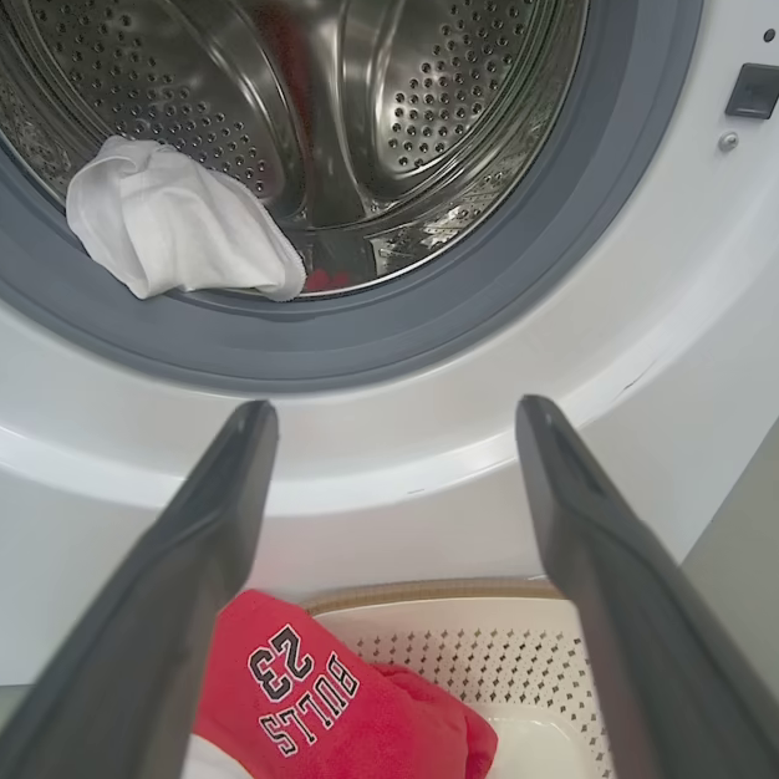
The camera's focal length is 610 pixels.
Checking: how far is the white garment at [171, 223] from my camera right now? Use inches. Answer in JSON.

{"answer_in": 13.1}

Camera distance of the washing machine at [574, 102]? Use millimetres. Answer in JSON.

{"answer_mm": 280}

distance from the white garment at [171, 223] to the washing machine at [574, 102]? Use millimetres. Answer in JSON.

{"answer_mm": 219}

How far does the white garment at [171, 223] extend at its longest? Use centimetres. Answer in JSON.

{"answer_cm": 13.7}

